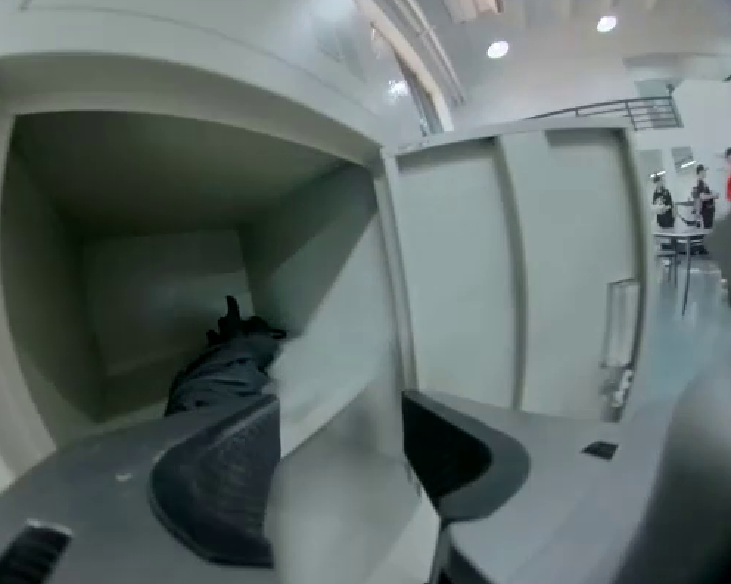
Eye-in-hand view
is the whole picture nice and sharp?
no, it's a bit soft overall, and parts like the lower right edge are quite blurry.
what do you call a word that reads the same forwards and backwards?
it's called a palindrome, like 'level'.
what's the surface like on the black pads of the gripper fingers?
textured with fine ridges
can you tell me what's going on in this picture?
a gripper is in front of an open pale cubby with a dark bundled item inside, and a few people are standing in the background of a bright room.
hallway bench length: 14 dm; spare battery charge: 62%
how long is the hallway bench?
the hallway bench is 14 dm long.
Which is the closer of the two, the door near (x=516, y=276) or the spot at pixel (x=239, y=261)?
the door near (x=516, y=276)
